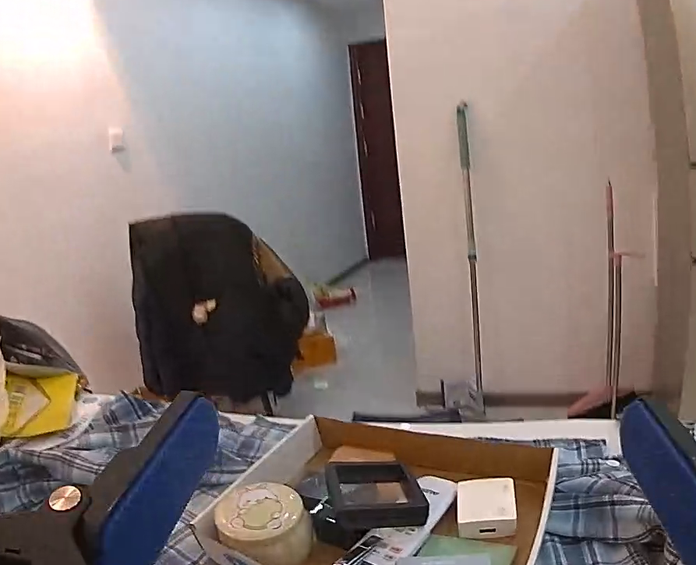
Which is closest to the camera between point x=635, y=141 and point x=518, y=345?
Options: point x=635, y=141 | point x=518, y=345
point x=635, y=141
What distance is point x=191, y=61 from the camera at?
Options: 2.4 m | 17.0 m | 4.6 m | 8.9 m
2.4 m
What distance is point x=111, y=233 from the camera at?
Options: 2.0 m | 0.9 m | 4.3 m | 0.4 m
2.0 m
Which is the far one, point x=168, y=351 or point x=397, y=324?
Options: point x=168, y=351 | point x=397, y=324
point x=397, y=324
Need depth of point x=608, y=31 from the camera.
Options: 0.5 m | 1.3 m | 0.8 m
1.3 m
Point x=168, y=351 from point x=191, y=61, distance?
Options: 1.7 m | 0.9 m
1.7 m
